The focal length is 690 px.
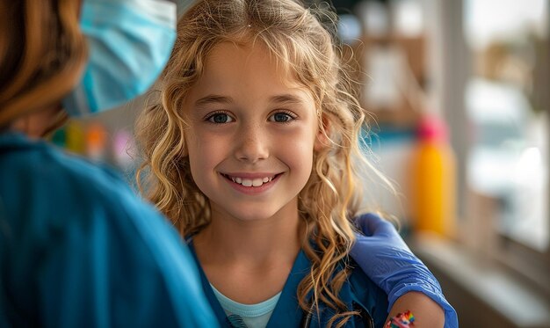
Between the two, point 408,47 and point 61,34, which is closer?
point 61,34

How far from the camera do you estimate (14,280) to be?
0.60m

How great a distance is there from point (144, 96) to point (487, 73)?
76.3 inches

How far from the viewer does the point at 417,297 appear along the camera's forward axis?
810mm

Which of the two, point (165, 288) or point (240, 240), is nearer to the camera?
point (165, 288)

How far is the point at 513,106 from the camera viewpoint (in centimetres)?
240

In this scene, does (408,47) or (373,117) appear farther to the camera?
(408,47)

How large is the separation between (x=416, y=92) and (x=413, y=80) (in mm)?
53

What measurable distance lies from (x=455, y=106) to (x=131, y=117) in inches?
78.3

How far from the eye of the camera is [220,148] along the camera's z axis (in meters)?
0.88

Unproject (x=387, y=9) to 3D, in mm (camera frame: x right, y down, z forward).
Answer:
(479, -661, 2961)

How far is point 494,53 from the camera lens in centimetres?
253

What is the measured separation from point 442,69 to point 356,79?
1968mm

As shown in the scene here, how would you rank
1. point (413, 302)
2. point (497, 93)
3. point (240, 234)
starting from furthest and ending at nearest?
1. point (497, 93)
2. point (240, 234)
3. point (413, 302)

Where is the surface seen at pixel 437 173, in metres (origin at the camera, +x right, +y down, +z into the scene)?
(0.60, 0.04, 2.55)

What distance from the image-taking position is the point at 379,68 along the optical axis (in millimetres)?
2842

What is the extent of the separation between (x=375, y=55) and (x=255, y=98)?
205 cm

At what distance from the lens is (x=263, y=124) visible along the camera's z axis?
881mm

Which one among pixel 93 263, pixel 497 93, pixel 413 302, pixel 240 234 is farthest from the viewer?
pixel 497 93

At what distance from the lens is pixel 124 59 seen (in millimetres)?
667

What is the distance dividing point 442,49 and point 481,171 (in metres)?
0.56

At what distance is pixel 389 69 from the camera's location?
2854mm

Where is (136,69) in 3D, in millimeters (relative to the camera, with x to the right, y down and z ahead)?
(-136, -93, 679)
